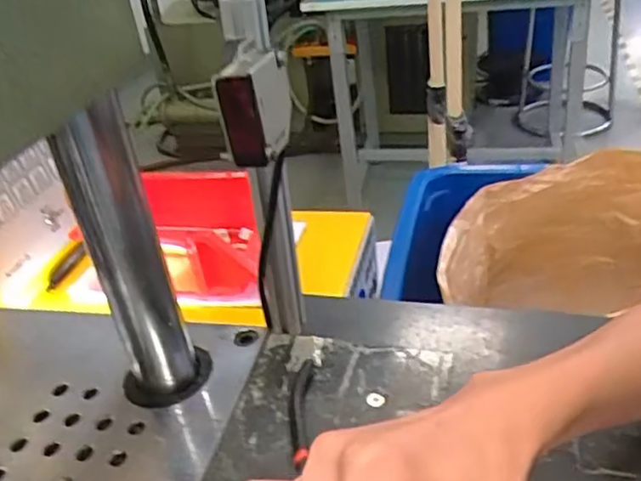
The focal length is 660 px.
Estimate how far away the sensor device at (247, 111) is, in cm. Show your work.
Edges: (242, 41), (266, 165)
Real size ≈ 6.8 cm
Size in pixels = √((266 − 242)² + (165 − 41)²) = 126 px
Depth = focal length × real size / size in pixels = 660 × 6.8 / 126 = 35.6 cm
